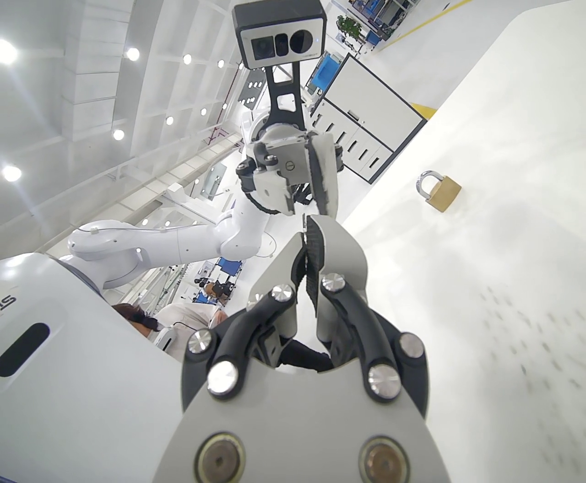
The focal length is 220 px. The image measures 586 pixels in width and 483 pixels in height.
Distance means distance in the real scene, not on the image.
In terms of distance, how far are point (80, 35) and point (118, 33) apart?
0.55m

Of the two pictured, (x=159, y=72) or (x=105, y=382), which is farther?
(x=159, y=72)

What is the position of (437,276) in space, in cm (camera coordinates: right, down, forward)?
(18.4, 5.8, 27.2)

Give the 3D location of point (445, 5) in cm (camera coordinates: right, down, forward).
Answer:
(222.4, -328.7, 280.0)

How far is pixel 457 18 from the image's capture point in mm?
2302

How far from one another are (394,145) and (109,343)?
2284 millimetres

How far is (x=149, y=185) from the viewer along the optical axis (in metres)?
5.02

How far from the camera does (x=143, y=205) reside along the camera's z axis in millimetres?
4672

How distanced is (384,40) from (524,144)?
6685mm

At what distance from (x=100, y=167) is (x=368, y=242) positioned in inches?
197.70

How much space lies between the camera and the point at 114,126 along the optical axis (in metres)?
3.48

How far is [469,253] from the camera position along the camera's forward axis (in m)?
0.25

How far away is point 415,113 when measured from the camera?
183.8cm

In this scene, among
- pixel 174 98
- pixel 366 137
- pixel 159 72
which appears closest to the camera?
pixel 366 137

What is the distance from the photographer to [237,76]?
5523 mm

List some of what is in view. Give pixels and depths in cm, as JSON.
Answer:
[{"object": "lock", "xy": [439, 190], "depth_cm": 30.5}]

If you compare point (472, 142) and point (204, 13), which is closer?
point (472, 142)

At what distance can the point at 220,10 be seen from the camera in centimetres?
395.0
